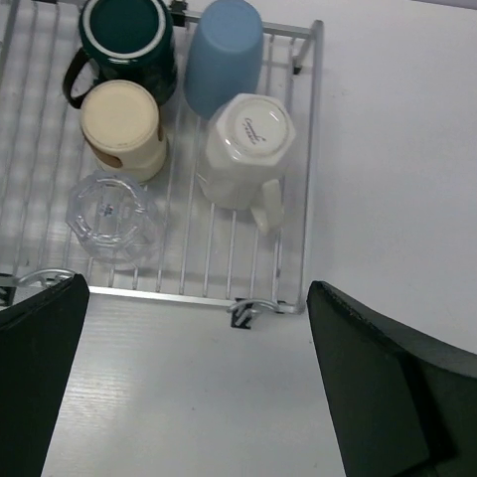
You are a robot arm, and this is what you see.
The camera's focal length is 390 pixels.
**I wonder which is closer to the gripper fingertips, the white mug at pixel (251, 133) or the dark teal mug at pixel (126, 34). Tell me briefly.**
The closer one is the white mug.

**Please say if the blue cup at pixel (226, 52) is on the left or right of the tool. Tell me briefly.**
The blue cup at pixel (226, 52)? right.

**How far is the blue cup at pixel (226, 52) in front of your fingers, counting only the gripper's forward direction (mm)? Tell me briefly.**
The blue cup at pixel (226, 52): 240 mm.

